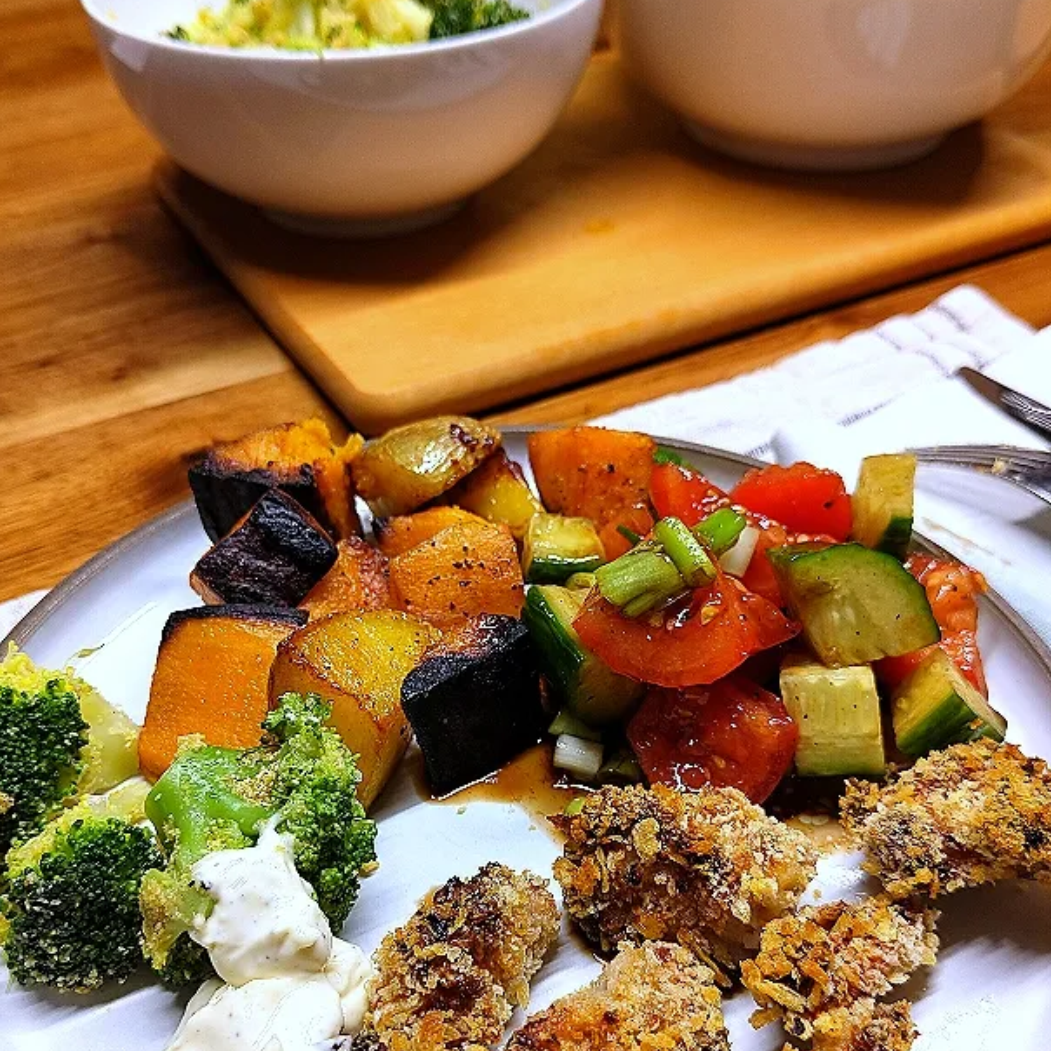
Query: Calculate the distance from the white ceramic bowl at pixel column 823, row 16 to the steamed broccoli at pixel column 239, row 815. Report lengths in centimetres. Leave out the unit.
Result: 39.5
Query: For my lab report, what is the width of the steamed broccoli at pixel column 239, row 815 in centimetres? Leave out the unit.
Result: 5.4
